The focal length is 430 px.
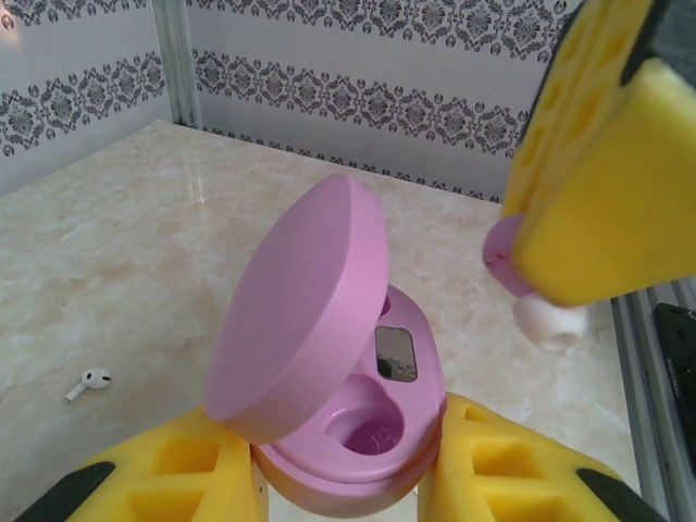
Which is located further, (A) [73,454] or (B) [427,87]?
(B) [427,87]

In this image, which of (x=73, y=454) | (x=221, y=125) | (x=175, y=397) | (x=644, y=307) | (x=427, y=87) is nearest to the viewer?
(x=73, y=454)

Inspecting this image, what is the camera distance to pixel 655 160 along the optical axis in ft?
0.197

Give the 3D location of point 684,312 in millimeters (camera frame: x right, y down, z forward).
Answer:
(353, 49, 434)

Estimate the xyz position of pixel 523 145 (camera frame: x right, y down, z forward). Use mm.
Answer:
(45, -30, 106)

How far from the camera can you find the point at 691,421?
33.7 cm

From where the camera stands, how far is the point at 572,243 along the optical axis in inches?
2.85

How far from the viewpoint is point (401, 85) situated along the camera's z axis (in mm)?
627

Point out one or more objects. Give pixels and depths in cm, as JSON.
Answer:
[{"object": "open purple case", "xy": [359, 436], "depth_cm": 8.4}, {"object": "white earbud", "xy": [89, 382], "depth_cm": 31.9}]

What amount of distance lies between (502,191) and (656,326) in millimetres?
300

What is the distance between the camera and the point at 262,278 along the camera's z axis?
0.085 metres

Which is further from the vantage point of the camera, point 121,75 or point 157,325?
point 121,75

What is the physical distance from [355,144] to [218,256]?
0.347 m

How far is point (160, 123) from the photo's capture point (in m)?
0.723

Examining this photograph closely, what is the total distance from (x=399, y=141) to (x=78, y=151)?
18.85 inches

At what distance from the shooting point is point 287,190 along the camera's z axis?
58.0 cm

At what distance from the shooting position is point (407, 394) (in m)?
0.082

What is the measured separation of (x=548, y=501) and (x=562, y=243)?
41 mm
